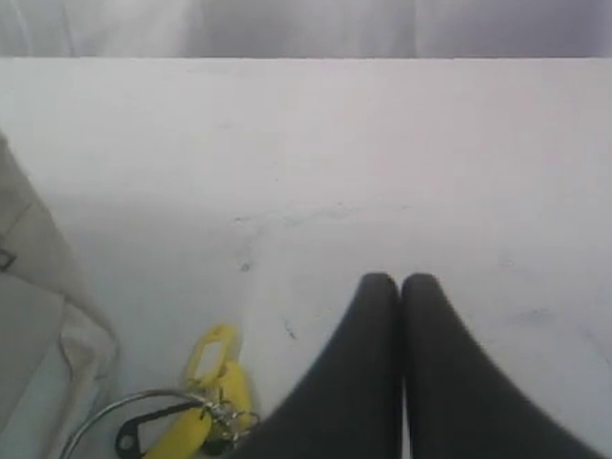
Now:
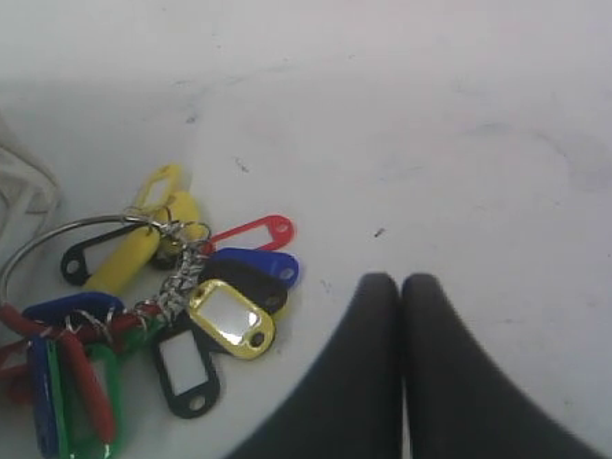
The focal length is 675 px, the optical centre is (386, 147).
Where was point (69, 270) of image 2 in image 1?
[123, 446]
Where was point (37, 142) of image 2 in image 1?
[100, 275]
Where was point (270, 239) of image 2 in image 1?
hidden
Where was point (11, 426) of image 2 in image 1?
out of view
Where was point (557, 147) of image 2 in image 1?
[601, 355]
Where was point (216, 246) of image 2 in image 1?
hidden
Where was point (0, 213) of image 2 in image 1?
[66, 383]
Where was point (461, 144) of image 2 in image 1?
[506, 337]
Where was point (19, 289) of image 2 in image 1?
out of view
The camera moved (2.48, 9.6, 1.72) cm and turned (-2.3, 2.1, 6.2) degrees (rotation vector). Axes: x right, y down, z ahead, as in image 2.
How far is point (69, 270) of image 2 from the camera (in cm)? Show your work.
In image 1: (123, 446)
Lens distortion: small
Without the rotation = (123, 446) rotated by (2.3, -2.1, -6.2) degrees = (132, 446)
Parallax in y = 446 − 270 = 176 px
Pixels from centre = 446 − 147 = 299 px
Depth = (focal length × move down − pixels from centre × move ahead) / parallax = (675 × 9.6 − 299 × 1.72) / 176 = (6480 − 514.28) / 176 = 5965.72 / 176 = 33.9 cm
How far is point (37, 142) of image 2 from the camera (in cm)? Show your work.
In image 1: (100, 275)
Lens distortion: small
Without the rotation = (100, 275) rotated by (2.3, -2.1, -6.2) degrees = (87, 281)
Parallax in y = 281 − 142 = 139 px
Pixels from centre = 281 − 147 = 134 px
Depth = (focal length × move down − pixels from centre × move ahead) / parallax = (675 × 9.6 − 134 × 1.72) / 139 = (6480 − 230.48) / 139 = 6249.52 / 139 = 45.0 cm
